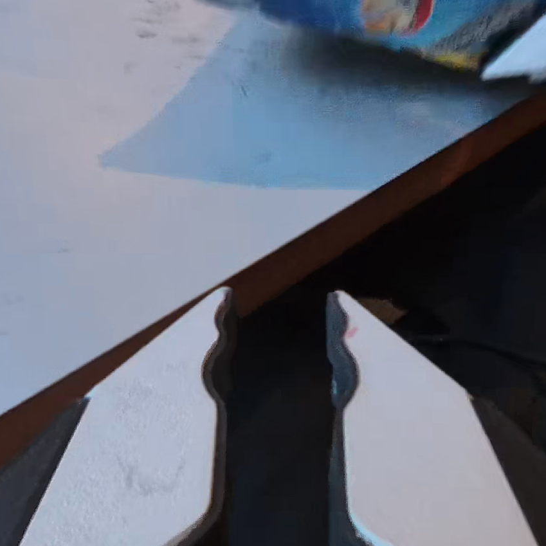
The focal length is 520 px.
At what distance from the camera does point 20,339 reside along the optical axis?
0.136m

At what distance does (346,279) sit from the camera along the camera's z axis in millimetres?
283

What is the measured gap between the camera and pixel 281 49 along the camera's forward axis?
0.692 ft

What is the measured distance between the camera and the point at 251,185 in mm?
173

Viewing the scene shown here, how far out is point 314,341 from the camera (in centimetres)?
25.8

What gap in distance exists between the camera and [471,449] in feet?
0.261

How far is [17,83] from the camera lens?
18.7 cm

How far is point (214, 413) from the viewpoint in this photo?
8.8cm

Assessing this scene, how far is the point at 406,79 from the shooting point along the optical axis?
0.687ft
